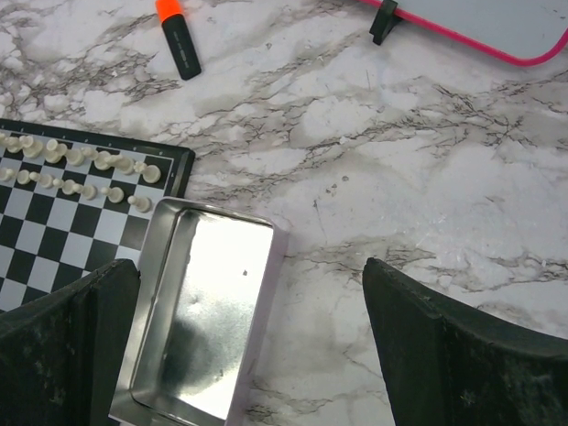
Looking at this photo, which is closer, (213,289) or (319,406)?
(319,406)

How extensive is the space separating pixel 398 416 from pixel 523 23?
32.1 centimetres

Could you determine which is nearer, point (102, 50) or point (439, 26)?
point (439, 26)

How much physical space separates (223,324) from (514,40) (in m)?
0.336

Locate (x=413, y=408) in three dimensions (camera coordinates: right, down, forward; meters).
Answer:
(0.033, 0.050, 0.102)

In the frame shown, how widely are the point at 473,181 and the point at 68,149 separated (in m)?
0.392

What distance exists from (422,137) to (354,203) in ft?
0.274

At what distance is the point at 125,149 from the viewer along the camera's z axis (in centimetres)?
40.4

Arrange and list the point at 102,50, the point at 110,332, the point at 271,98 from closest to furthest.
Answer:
the point at 110,332, the point at 271,98, the point at 102,50

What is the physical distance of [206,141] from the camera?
0.404 meters

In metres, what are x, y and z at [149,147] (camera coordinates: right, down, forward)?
(-0.137, -0.066, 0.398)

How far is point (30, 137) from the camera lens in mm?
389

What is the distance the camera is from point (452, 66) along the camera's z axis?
36.6 cm

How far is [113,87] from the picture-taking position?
1.465ft

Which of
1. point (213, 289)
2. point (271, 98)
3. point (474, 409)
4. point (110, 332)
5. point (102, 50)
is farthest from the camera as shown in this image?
point (102, 50)

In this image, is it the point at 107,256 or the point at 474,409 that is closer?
the point at 474,409

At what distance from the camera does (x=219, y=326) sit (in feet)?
1.172

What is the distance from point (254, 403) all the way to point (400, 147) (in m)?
0.258

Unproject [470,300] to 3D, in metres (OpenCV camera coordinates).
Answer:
(0.147, 0.070, 0.321)

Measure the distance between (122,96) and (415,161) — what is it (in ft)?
1.056

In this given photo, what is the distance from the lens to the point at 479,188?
338 millimetres

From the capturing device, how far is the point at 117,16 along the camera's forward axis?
468 millimetres

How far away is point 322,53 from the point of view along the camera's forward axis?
39.7 cm
